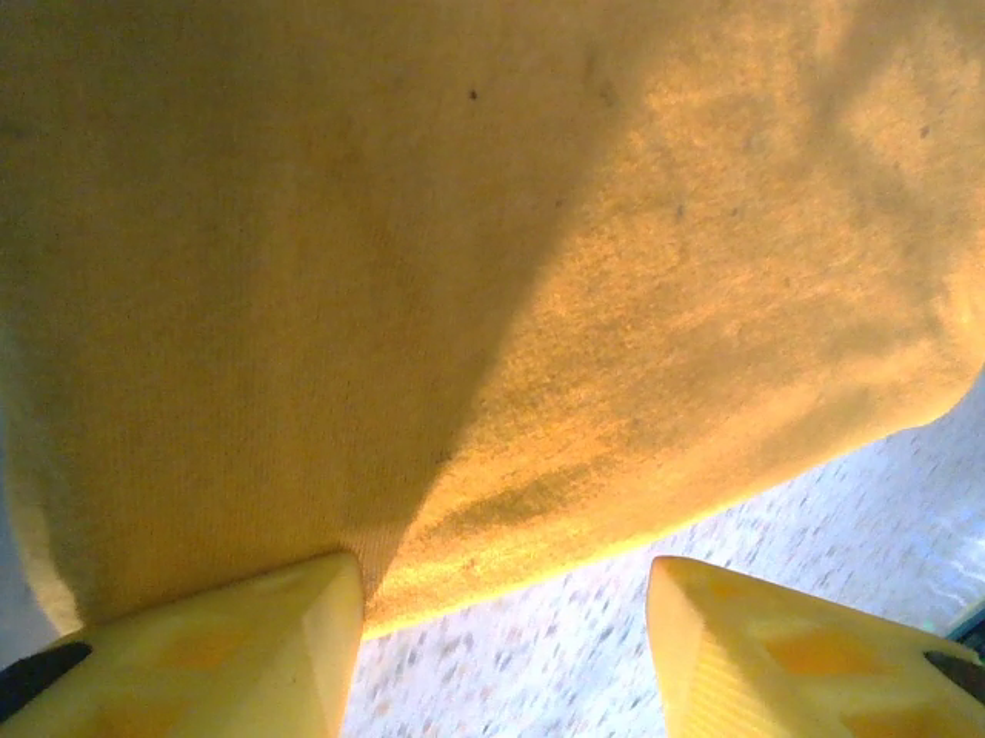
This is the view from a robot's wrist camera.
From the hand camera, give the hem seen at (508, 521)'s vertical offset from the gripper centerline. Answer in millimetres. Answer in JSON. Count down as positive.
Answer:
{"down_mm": -4}
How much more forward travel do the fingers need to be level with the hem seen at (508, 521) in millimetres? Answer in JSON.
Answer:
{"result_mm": 10}
